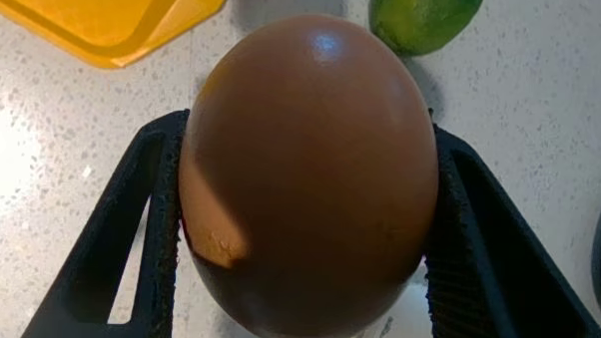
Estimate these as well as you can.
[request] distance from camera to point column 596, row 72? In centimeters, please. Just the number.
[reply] 51.8
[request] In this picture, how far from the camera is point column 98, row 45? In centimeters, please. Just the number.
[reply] 40.6
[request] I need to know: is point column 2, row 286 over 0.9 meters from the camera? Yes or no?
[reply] No.
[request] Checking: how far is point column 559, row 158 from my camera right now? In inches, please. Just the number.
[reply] 20.4
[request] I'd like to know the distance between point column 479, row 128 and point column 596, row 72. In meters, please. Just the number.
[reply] 0.107
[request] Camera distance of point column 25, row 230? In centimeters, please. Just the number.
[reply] 40.7
